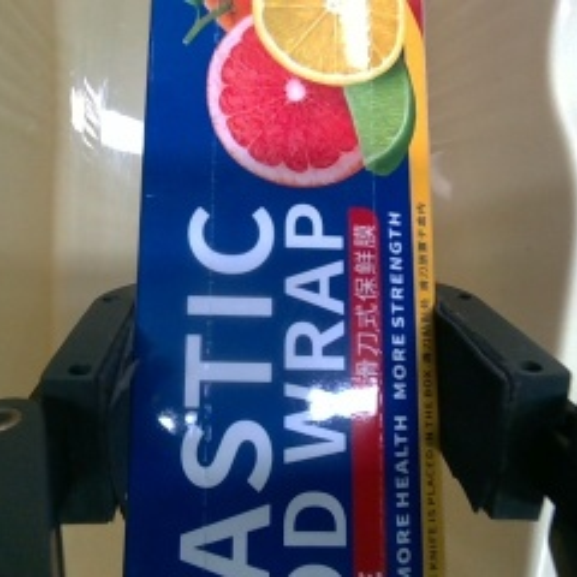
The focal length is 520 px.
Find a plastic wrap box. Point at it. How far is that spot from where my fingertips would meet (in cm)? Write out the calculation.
Where the fingertips would meet: pixel (275, 323), depth: about 11.4 cm
Plastic wrap box: pixel (275, 299), depth: about 8.9 cm
Forward = object depth - fingertip depth = 8.9 - 11.4 = -2.5 cm
Right of the fingertips: about -0.2 cm
Down from the fingertips: about -0.6 cm
Distance = sqrt(forward^2 + right^2 + down^2) = sqrt((-2.5)^2 + (-0.2)^2 + (-0.6)^2) = 2.6 cm
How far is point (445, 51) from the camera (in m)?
0.171
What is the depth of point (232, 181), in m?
0.092
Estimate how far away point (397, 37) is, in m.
0.096
